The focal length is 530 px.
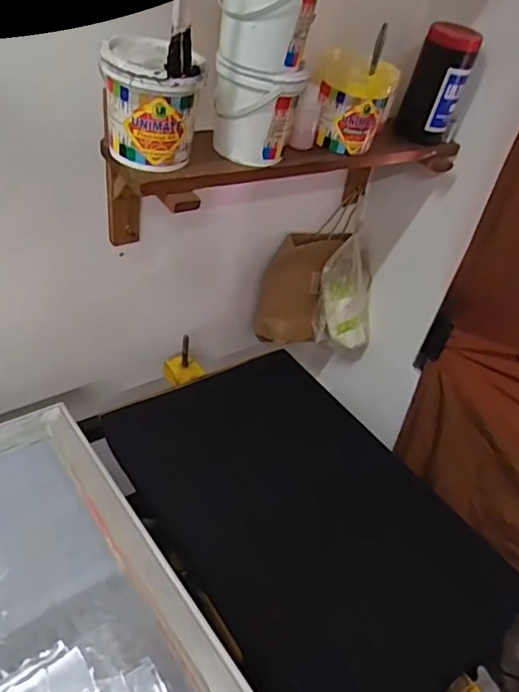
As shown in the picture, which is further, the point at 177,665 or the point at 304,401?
the point at 304,401

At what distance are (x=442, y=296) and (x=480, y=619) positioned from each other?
0.605 meters

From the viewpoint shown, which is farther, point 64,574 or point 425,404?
point 425,404

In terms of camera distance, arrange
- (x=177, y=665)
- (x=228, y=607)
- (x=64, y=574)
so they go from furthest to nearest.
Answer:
1. (x=228, y=607)
2. (x=64, y=574)
3. (x=177, y=665)

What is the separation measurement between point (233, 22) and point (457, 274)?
0.639 m

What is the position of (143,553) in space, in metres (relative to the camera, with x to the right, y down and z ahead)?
(-0.147, 0.263, 0.672)

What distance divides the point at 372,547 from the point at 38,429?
60.2cm

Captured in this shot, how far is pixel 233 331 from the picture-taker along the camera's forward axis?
122.5 centimetres

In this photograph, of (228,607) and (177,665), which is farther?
(228,607)

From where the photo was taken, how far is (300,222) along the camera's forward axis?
46.11 inches

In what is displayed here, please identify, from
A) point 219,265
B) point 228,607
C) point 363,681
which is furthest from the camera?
point 219,265

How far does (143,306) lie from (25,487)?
0.424 meters

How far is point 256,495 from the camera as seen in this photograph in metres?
1.039

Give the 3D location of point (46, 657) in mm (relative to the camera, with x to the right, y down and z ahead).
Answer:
(-234, 343, 584)

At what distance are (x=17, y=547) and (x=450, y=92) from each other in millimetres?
943

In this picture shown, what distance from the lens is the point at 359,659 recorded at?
913 mm

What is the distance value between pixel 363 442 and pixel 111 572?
0.493 meters

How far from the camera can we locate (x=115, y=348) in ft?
3.559

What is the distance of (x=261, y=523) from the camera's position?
1029 mm

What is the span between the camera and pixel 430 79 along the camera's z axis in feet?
2.888

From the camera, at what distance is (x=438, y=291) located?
112.1 centimetres

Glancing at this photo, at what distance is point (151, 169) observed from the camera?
68.2cm

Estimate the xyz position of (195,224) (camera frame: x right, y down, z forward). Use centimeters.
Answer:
(-12.7, -24.2, 105.6)
